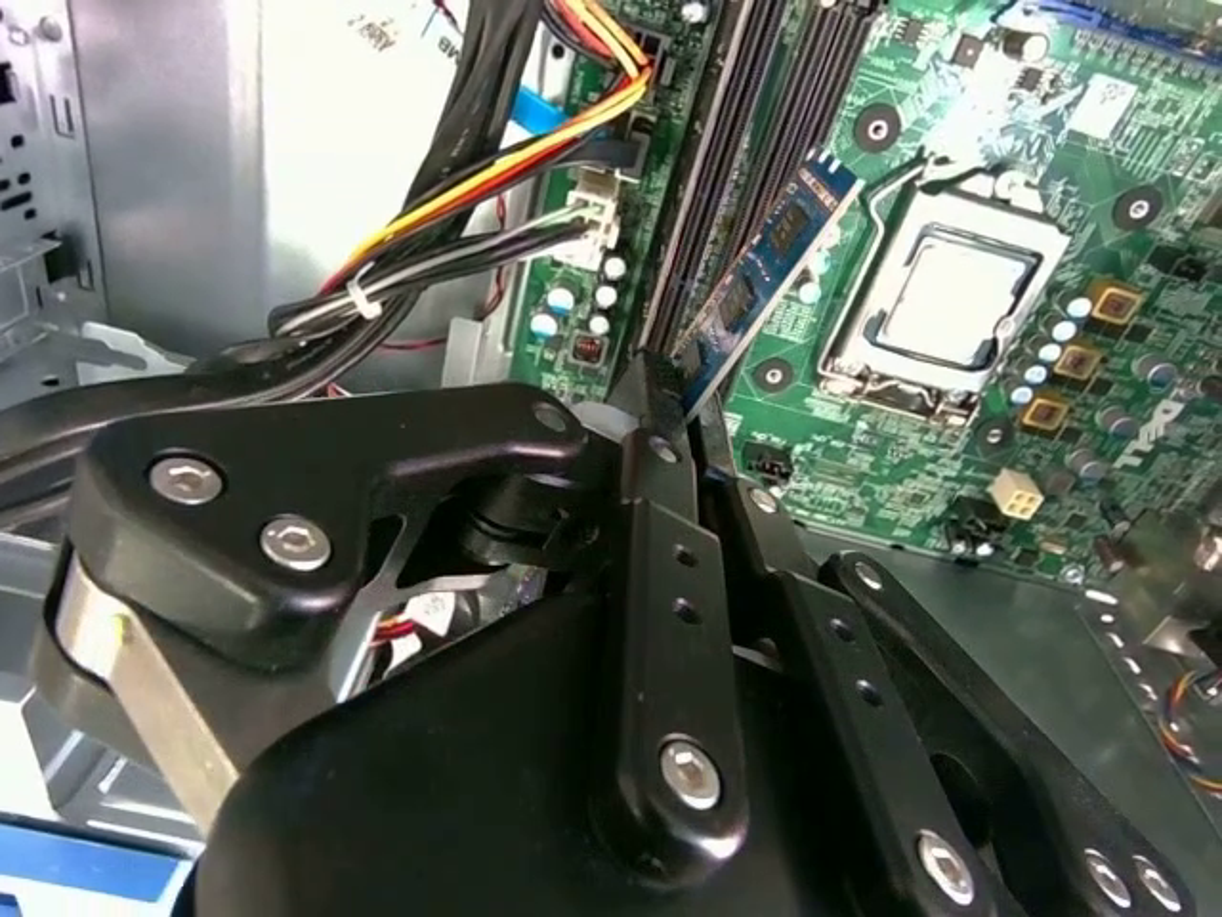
To grasp the processor socket, the gripper must open about 4.9 centimeters.
The camera's distance to the processor socket comes out to 21.0 centimeters.
The z-distance from the camera to the green motherboard seen at x=1066, y=134 is 19.3 centimeters.
